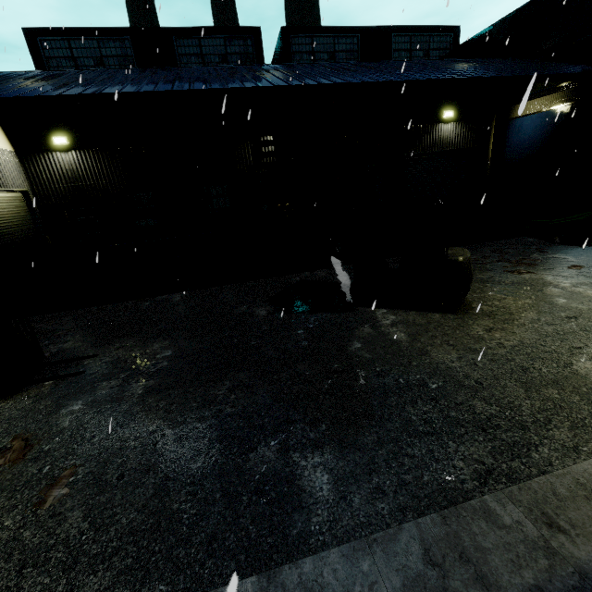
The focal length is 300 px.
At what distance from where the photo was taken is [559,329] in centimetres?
525

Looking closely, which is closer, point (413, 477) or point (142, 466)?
point (413, 477)

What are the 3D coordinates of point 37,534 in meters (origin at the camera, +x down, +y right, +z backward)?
(2.27, -2.46, -2.82)

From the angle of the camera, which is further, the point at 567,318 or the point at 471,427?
the point at 567,318

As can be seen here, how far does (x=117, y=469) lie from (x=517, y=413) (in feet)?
15.7

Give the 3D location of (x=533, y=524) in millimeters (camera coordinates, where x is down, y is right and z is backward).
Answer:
(1819, 1885, -2352)

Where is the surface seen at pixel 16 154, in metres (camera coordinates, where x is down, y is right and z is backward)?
(-5.88, -11.67, -12.34)

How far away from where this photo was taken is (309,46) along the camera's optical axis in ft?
53.4

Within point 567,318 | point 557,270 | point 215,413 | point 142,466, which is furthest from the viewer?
point 557,270

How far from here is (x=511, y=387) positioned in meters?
4.03

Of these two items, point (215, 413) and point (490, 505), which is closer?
point (490, 505)

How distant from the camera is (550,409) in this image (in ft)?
11.8

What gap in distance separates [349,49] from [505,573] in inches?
855

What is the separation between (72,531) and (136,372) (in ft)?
9.13

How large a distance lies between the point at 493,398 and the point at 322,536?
280cm

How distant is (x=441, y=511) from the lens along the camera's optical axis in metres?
2.51

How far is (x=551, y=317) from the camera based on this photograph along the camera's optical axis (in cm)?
568

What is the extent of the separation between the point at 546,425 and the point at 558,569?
67.9 inches

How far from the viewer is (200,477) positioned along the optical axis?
10.5 ft

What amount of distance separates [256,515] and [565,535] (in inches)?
98.3

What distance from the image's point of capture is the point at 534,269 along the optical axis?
326 inches

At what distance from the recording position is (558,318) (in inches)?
221

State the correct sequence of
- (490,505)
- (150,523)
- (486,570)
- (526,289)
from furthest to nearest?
(526,289)
(150,523)
(490,505)
(486,570)
